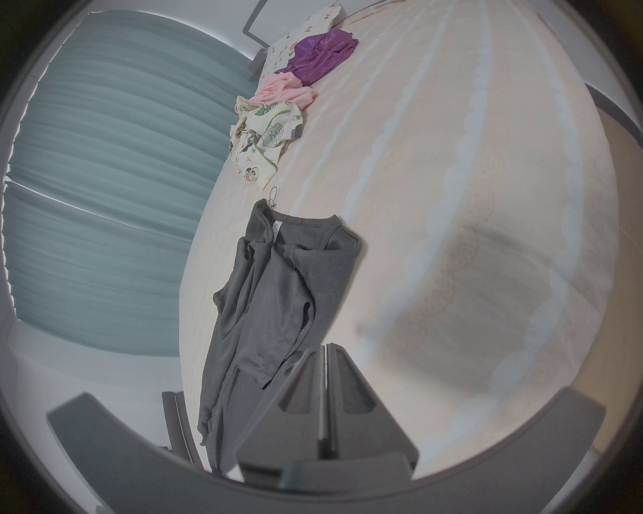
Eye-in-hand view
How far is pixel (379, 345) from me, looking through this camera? 0.099 m
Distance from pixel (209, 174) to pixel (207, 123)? 0.432 m
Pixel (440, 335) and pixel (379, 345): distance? 0.037 m
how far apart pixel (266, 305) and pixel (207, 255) 0.471 m
